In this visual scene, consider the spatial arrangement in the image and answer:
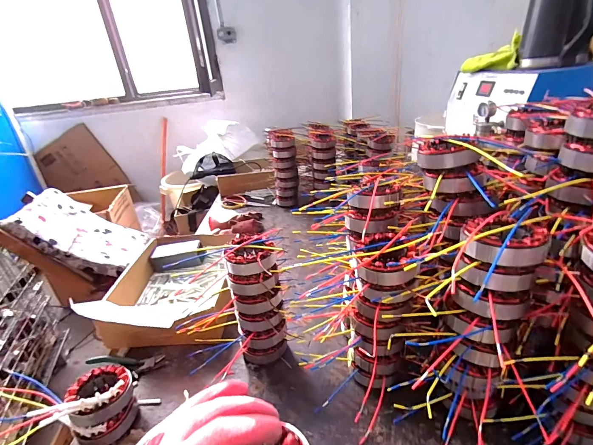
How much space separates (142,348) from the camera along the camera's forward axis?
63.9 cm

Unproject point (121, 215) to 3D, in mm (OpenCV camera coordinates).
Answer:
(-922, -35, 1668)

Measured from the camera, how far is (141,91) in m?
2.04

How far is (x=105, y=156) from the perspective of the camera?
6.861 ft

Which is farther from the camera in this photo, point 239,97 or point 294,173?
point 239,97

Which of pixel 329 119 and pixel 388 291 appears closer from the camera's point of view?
pixel 388 291

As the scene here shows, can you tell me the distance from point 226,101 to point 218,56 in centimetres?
24.9

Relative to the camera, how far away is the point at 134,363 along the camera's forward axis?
0.60 meters

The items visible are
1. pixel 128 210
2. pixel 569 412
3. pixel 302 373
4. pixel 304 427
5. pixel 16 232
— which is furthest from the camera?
pixel 128 210

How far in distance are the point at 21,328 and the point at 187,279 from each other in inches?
30.05

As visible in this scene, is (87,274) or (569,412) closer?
(569,412)

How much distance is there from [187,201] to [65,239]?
1.894 ft

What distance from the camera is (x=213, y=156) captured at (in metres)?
1.42

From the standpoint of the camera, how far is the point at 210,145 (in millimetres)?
1635

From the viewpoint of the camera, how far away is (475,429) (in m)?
0.44

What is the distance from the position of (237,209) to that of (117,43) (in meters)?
1.40

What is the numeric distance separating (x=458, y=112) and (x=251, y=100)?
135.7 centimetres

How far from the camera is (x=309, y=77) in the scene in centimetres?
203.3

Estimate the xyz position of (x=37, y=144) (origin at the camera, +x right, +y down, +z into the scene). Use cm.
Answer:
(-157.8, -47.5, 193.3)

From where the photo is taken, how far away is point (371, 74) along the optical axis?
1535 mm

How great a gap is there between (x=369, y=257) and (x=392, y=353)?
7.19 inches

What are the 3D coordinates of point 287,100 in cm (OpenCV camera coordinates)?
(-6.0, -80.0, 208.5)

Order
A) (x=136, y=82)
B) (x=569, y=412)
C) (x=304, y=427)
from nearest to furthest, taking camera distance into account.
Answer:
(x=569, y=412), (x=304, y=427), (x=136, y=82)
